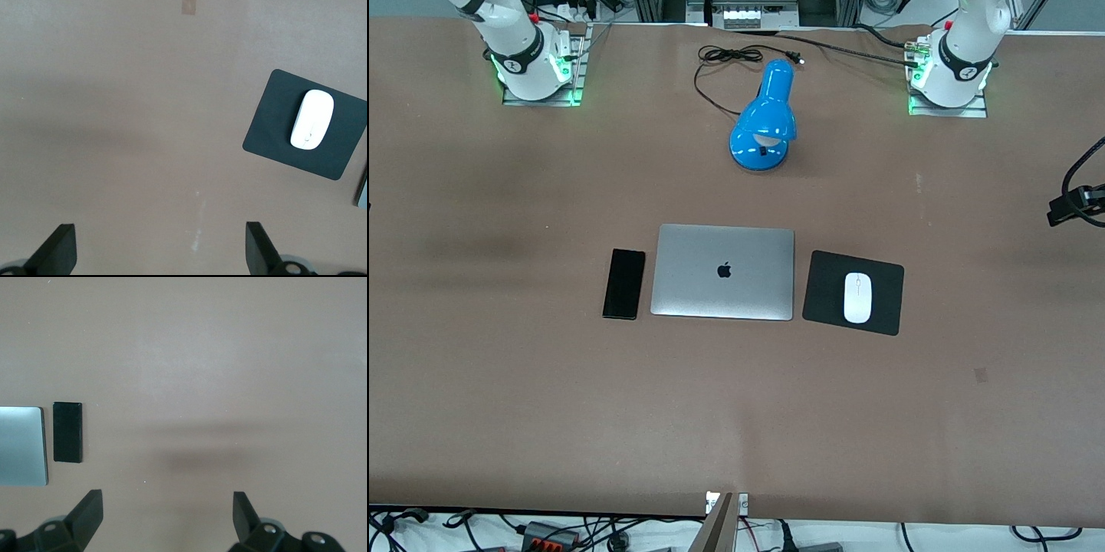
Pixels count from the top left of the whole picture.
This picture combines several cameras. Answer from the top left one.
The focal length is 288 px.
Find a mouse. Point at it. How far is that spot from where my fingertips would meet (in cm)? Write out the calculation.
Where the fingertips would meet: pixel (162, 228), depth ≈ 16.4 cm
Mouse: pixel (311, 119), depth ≈ 51.6 cm
Forward = object depth - fingertip depth = 51.6 - 16.4 = 35.2 cm
Right of the fingertips ≈ 24.6 cm
Down from the fingertips ≈ -6.2 cm
Total distance = sqrt(forward^2 + right^2 + down^2) = sqrt(35.2^2 + 24.6^2 + (-6.2)^2) = 43.4 cm
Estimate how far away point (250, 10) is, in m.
0.49
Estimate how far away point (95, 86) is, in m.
0.52
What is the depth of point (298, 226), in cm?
58.2
